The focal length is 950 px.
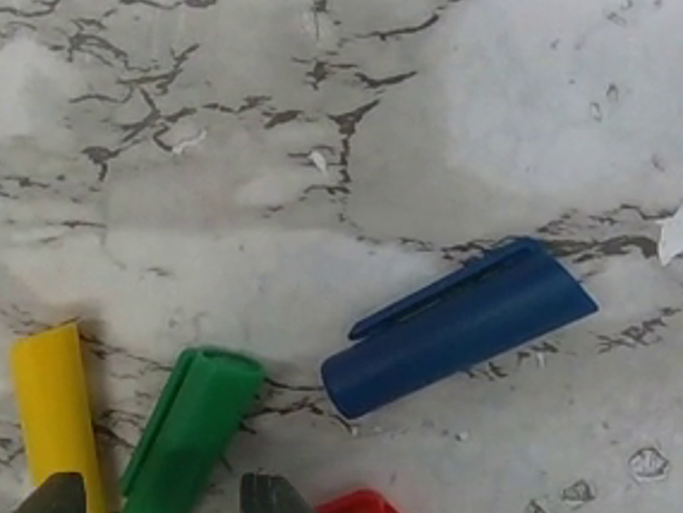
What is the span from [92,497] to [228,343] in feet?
0.124

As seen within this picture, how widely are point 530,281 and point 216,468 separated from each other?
63 millimetres

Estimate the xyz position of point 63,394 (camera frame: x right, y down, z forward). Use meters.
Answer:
(-0.048, 0.023, 0.157)

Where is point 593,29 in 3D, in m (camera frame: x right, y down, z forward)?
(0.035, -0.032, 0.147)

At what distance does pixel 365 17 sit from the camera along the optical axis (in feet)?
0.491

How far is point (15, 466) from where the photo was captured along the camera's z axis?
0.556 feet

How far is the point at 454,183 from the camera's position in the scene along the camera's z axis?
6.00 inches

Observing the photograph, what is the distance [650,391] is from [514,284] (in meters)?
0.031

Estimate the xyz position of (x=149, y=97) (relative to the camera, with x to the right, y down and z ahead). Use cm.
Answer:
(-3.1, -2.6, 15.5)

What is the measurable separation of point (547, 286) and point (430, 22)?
4.3cm

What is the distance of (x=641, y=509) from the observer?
0.521 feet

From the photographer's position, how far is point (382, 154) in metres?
0.153

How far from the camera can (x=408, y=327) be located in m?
0.149

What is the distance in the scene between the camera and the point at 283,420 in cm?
16.2

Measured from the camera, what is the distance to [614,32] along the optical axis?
0.147 meters

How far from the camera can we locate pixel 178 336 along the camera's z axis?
0.161 metres
